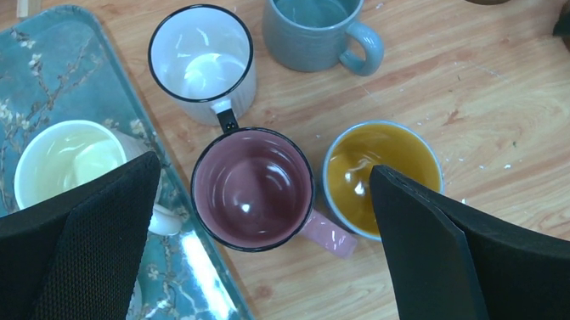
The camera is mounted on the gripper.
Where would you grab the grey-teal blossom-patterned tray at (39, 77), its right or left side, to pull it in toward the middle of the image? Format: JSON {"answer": "right"}
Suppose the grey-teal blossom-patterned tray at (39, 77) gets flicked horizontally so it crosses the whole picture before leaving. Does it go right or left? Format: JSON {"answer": "right"}
